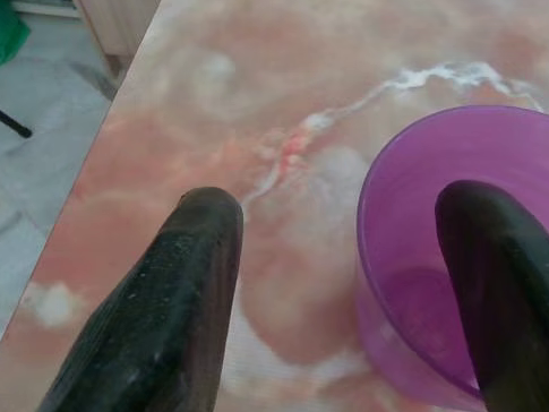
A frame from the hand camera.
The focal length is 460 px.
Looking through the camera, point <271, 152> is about 8 inches away.
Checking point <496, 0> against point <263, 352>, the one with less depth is point <263, 352>.
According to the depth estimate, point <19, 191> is 43 inches from the camera.
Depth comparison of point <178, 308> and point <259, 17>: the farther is point <259, 17>.
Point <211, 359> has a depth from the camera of 3 inches.
